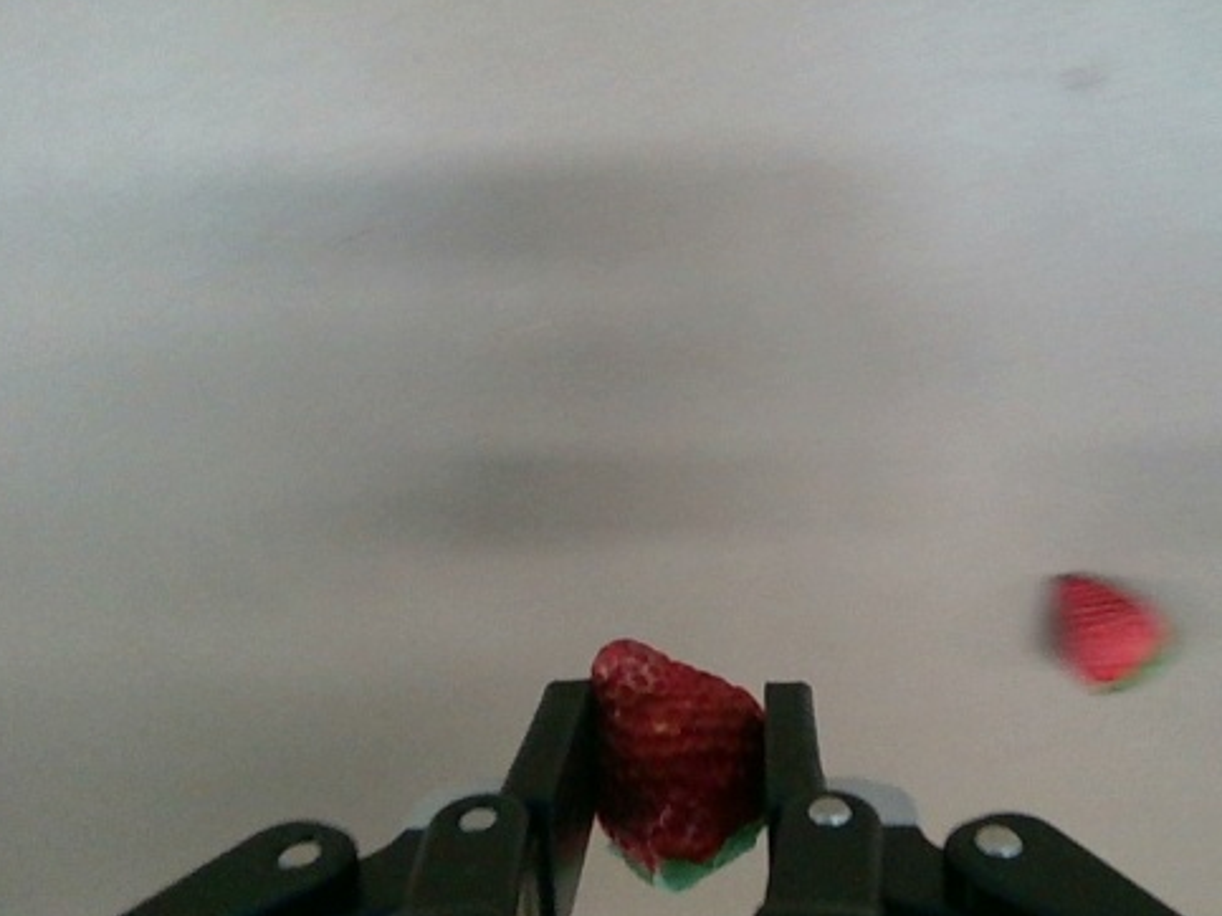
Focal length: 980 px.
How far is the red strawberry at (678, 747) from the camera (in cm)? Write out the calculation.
Actual size ≈ 3.3 cm
Edges: (678, 661), (678, 889)
Size in the image = 889 - 661 = 228 px
Depth = focal length × actual size / size in the image = 980 × 3.3 / 228 = 14.2 cm
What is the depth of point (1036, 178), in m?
0.287
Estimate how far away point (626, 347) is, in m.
0.310
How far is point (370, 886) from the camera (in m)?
0.111
